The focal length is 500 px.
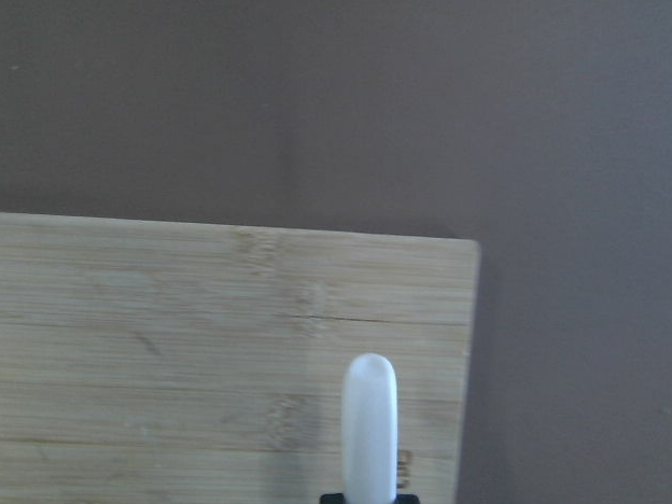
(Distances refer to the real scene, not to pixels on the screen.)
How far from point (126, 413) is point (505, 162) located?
7.28 inches

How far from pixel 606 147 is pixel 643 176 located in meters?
0.021

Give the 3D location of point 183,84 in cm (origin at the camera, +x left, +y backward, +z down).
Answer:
(6.3, -20.9, -7.0)

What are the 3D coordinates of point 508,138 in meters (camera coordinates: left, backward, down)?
(-0.074, -0.215, -0.049)

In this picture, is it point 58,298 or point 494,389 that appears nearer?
point 58,298

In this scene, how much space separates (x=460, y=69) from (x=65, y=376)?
0.663 ft

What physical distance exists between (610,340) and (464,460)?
3.21 inches

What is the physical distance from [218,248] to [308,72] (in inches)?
3.27

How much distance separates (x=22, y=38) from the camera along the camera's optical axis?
0.205 meters

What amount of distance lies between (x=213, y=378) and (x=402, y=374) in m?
0.074

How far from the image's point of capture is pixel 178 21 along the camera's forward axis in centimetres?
20.8

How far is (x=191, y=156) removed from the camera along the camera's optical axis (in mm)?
209

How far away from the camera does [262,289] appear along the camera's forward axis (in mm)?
196

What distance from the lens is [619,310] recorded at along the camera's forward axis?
217mm

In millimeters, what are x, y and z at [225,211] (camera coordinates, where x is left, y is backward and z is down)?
(46, -209, -17)

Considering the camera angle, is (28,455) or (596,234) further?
(596,234)

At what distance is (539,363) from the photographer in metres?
0.215

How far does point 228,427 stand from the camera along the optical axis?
7.67 inches

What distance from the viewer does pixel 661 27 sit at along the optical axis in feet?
0.714

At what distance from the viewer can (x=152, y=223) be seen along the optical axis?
194 millimetres

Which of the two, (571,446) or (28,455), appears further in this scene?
(571,446)
